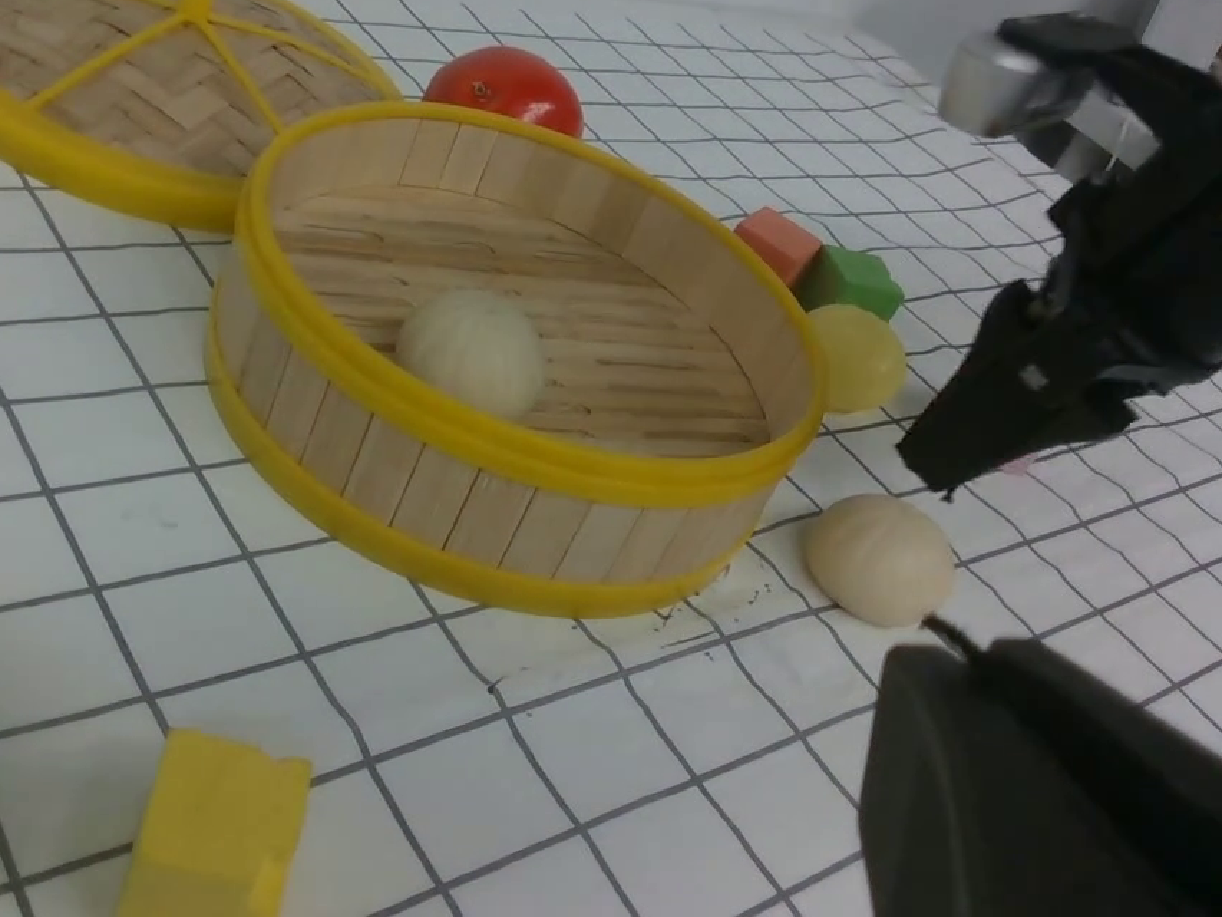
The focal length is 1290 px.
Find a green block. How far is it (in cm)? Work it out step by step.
Location: (851, 283)
Edges: (803, 276), (902, 289)
Apparent size = sqrt((902 - 803)^2 + (289 - 276)^2) = 100 px
Actual size: about 4.5 cm
Distance from the camera = focal length * actual size / apparent size = 1290 * 4.5 / 100 = 58.0 cm
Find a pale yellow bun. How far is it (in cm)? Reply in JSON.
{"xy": [858, 358], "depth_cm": 57.1}
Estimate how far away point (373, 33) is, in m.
0.715
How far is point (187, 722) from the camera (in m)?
0.340
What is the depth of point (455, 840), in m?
0.342
